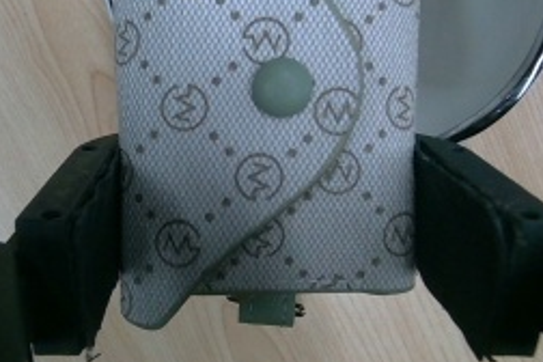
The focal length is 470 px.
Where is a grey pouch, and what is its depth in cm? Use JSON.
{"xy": [268, 93], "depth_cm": 8.1}
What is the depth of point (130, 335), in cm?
22.5
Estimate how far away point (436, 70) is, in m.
0.151
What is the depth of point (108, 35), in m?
0.206
